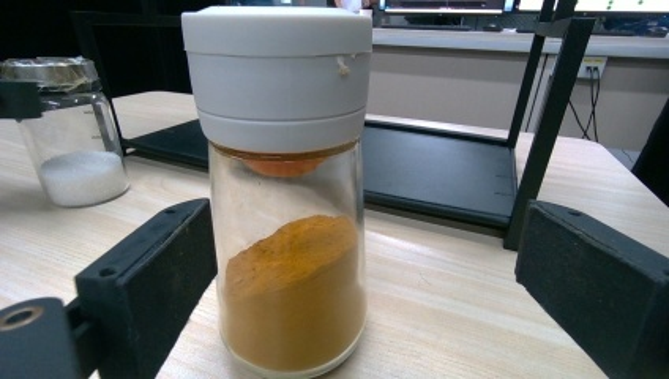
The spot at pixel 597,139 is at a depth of 1412mm.
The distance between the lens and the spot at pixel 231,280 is 133mm.
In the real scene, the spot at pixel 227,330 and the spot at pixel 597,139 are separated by 1719mm, point to point.
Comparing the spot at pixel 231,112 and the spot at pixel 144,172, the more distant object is the spot at pixel 144,172.
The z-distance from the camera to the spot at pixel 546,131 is 194mm.
